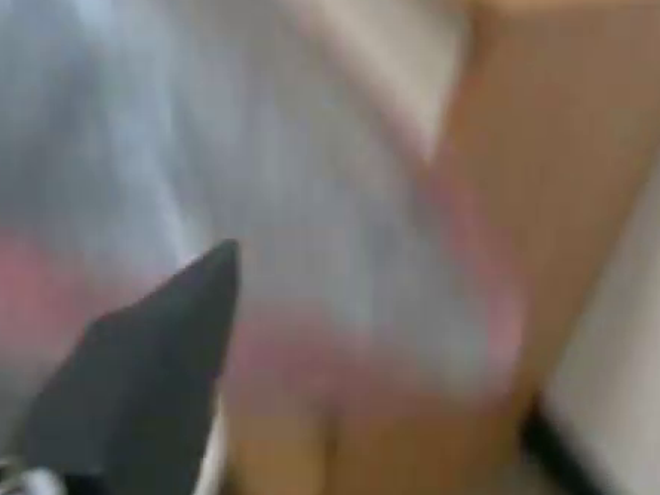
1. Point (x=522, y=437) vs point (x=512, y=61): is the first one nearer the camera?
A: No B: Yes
A
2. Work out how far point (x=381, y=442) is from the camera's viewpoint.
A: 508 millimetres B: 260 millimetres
A
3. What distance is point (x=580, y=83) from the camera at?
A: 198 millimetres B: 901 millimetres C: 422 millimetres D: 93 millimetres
C
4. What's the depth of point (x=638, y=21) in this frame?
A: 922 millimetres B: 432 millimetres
B
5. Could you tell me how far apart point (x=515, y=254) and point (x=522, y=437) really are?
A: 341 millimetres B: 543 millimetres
A
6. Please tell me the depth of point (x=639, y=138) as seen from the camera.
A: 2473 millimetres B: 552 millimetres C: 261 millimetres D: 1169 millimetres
B
